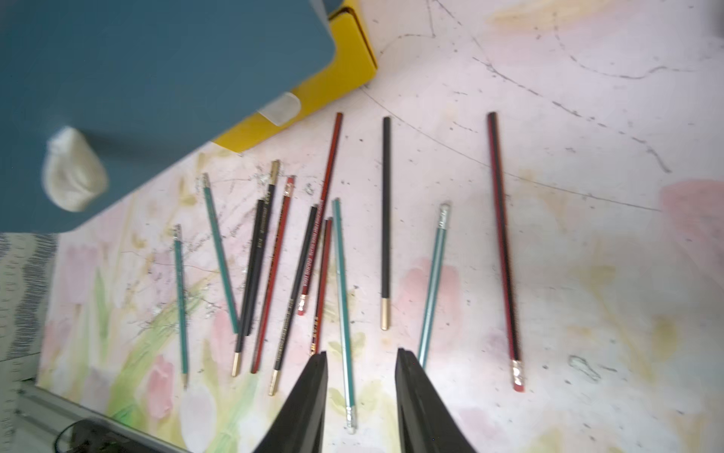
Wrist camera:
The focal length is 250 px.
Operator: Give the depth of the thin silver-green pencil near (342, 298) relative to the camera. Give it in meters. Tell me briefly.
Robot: I'd say 0.233 m.
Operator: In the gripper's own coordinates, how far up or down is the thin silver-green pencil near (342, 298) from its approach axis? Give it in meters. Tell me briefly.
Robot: It's 0.075 m down in the gripper's frame.
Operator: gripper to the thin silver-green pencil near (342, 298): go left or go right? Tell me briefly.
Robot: The thin silver-green pencil near (342, 298)? left.
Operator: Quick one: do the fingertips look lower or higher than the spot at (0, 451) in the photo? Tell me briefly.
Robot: The fingertips are higher in the photo.
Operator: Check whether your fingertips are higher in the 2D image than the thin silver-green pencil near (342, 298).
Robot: No.
